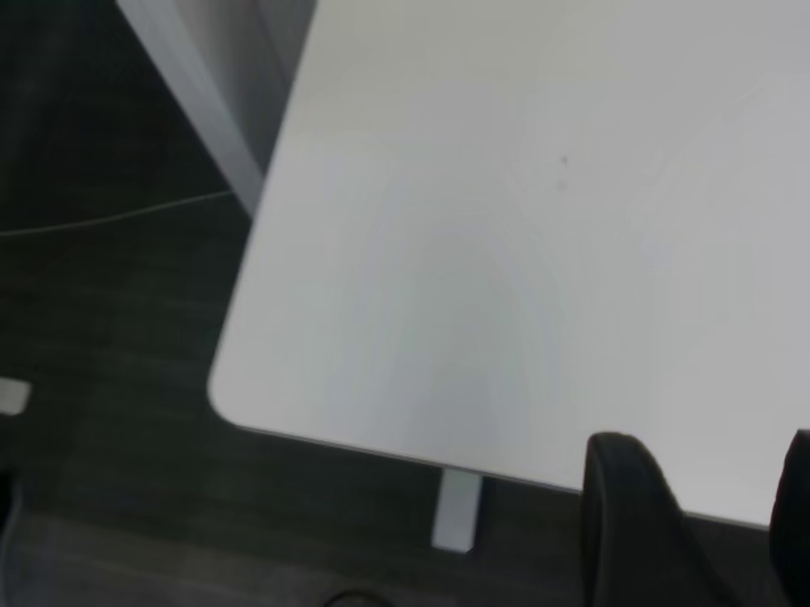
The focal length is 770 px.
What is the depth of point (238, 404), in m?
0.547
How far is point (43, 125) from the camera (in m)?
1.915
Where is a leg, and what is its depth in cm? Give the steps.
Position in the image: (458, 508)
Edges: (437, 508), (477, 514)
Apparent span = sqrt((477 - 437)^2 + (514 - 508)^2) = 40 px
Real span ≈ 7.6 cm
Depth = focal length * real span / apparent span = 770 * 7.6 / 40 = 146.3 cm
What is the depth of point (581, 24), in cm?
62.6
